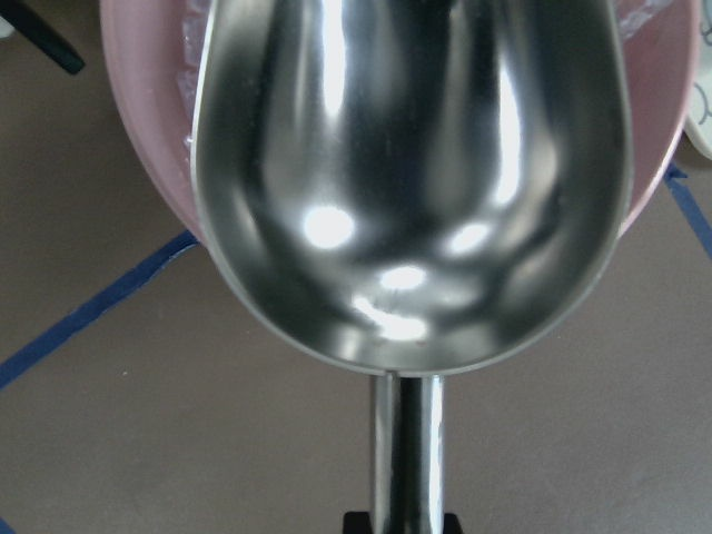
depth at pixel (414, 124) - 5.3 inches
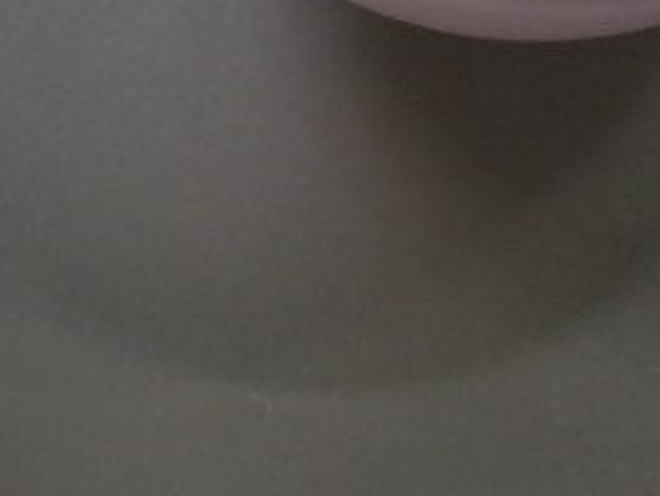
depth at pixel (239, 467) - 9.2 inches
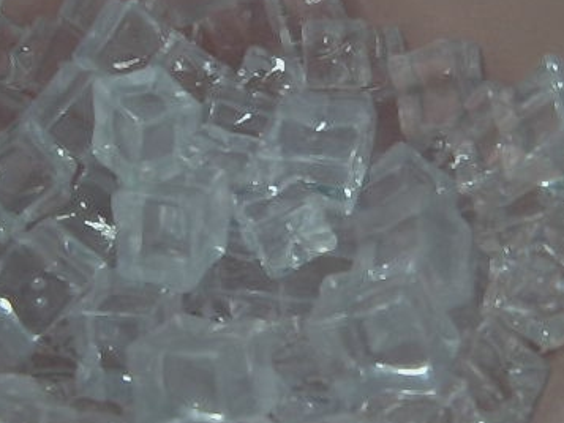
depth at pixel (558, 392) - 5.8 inches
